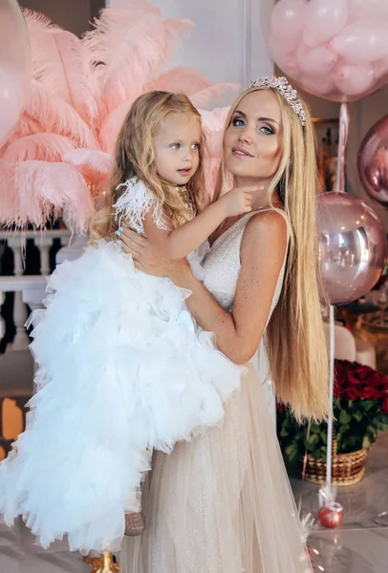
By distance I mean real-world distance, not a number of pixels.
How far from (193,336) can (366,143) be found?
180cm

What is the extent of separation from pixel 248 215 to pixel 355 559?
1.54 metres

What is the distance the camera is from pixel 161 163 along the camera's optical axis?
1679 mm

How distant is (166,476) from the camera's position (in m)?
1.71

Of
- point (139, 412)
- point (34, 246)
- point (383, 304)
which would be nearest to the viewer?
point (139, 412)

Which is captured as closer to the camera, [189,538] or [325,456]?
[189,538]

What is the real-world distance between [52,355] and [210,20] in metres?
1.56

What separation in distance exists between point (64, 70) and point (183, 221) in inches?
36.3

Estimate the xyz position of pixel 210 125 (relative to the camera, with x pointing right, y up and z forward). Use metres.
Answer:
(0.06, 0.53, 2.22)

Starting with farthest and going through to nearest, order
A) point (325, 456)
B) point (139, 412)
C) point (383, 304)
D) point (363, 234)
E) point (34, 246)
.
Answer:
point (383, 304), point (34, 246), point (325, 456), point (363, 234), point (139, 412)

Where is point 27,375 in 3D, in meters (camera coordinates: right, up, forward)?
(-0.83, -0.44, 3.31)

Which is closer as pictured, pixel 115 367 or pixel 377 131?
pixel 115 367

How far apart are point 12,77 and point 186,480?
1196 mm

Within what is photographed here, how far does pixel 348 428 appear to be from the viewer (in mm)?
3123

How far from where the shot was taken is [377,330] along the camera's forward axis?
609 centimetres

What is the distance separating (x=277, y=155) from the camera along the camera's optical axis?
173 centimetres

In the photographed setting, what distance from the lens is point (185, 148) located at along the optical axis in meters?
1.69

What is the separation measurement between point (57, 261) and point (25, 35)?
0.88 metres

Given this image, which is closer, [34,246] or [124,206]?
[124,206]

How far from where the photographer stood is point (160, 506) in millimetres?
1706

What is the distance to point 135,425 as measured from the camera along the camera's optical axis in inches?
61.0

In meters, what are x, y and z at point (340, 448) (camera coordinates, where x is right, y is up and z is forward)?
(0.69, -0.76, 3.13)

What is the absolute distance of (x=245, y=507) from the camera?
1777 millimetres
